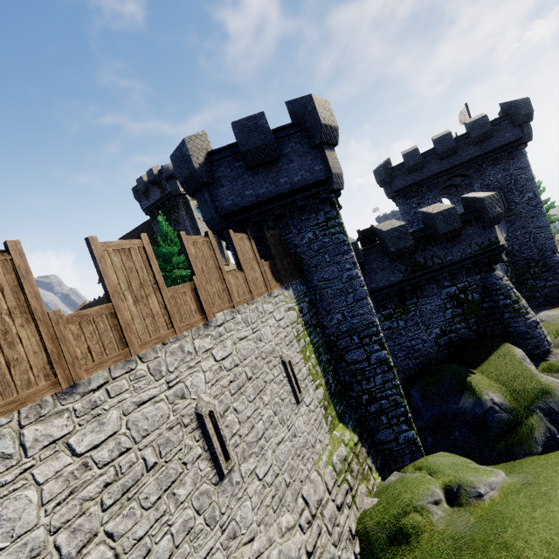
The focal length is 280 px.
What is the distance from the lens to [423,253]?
658 inches

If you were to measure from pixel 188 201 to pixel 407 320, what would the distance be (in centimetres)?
2944

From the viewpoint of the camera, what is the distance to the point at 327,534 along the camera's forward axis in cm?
754

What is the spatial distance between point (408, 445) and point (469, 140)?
23861mm

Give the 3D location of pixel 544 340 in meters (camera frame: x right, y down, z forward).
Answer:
(15.11, 3.46, 15.93)

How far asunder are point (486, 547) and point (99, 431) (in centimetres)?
933

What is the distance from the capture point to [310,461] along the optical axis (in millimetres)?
8484

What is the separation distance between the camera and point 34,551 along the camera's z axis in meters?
3.32

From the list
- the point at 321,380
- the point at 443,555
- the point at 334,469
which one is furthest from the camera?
the point at 321,380

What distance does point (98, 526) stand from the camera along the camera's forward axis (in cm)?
388

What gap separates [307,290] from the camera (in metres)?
11.8

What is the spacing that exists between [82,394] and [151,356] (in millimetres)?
1221

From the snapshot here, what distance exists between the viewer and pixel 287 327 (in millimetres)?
9617

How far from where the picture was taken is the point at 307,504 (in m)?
7.55

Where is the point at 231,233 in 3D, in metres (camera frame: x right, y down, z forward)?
(-1.44, -1.36, 8.31)

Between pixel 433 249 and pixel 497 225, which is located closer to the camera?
pixel 433 249

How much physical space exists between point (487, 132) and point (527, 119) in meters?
2.58

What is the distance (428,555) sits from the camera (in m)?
7.43

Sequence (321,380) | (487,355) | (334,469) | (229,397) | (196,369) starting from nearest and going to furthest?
1. (196,369)
2. (229,397)
3. (334,469)
4. (321,380)
5. (487,355)

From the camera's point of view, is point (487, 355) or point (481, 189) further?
point (481, 189)

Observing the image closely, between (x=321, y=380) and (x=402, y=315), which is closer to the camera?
(x=321, y=380)

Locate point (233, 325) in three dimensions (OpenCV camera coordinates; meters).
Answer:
(-1.21, 1.21, 7.36)

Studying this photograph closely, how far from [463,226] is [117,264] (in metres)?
18.4
